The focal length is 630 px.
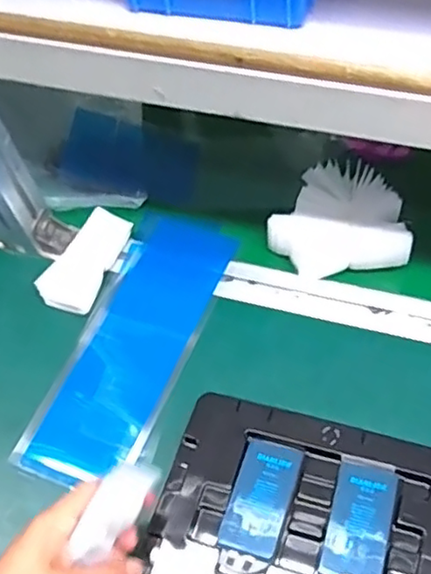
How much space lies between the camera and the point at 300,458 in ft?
1.52

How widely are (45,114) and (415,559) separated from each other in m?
0.56

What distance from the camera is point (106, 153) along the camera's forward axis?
2.205 ft

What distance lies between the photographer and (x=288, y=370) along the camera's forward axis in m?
0.54

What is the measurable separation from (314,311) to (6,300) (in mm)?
284

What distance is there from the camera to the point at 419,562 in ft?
1.35

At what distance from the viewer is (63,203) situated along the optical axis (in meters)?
0.64

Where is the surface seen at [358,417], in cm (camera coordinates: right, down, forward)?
(12.1, 11.1, 51.5)

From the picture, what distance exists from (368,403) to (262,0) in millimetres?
311

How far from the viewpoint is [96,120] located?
66.3 centimetres

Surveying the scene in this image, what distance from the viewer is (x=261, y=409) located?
49.0cm

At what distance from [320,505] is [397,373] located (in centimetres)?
13.5

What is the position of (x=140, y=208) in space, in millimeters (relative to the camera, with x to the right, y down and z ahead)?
(-72, -74, 638)

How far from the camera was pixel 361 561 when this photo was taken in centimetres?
41.9

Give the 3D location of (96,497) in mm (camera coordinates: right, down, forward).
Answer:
(-72, 131, 385)

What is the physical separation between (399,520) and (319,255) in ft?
0.79

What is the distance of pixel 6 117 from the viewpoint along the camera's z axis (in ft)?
2.22
